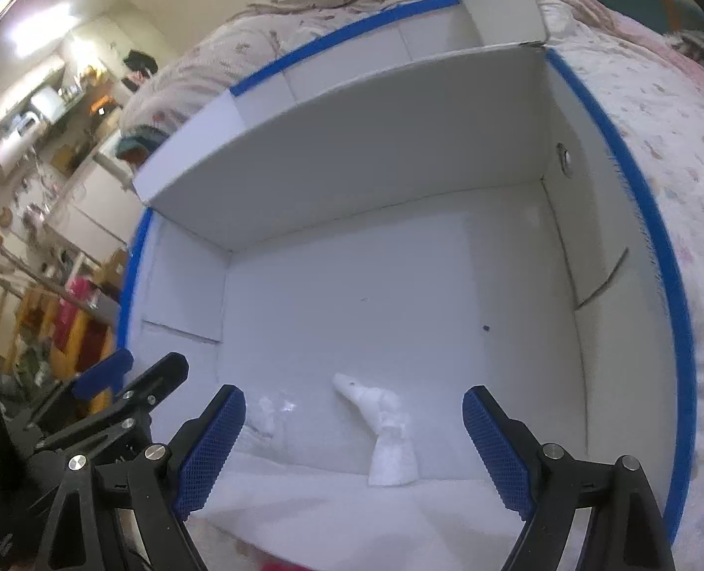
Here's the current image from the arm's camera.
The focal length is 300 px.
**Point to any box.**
(358, 129)

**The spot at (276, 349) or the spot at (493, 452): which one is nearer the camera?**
the spot at (493, 452)

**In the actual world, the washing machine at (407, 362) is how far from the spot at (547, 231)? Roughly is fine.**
I don't see the washing machine anywhere in the frame.

